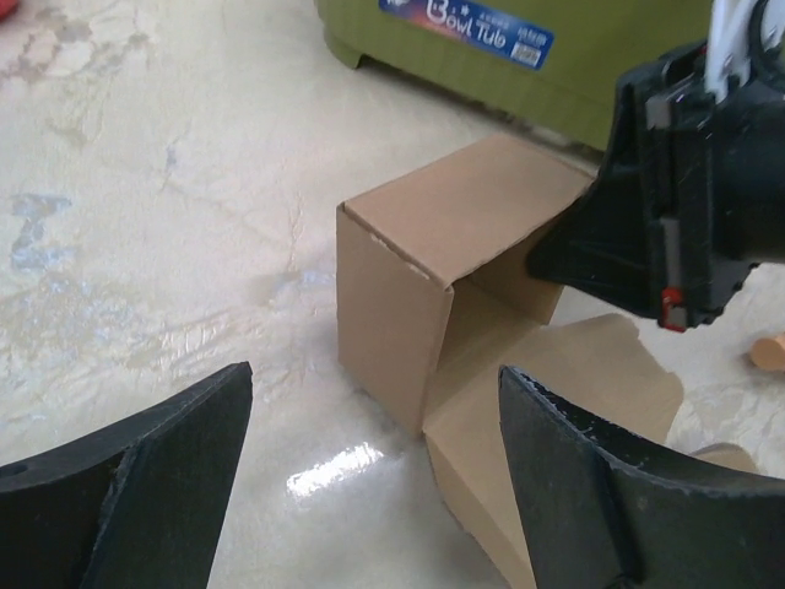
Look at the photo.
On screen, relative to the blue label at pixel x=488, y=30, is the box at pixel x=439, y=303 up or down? down
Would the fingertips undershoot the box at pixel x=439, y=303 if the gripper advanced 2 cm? Yep
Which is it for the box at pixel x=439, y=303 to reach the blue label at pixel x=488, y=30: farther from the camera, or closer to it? farther
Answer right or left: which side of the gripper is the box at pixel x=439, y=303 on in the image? right
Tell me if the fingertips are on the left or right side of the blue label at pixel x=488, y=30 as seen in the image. left
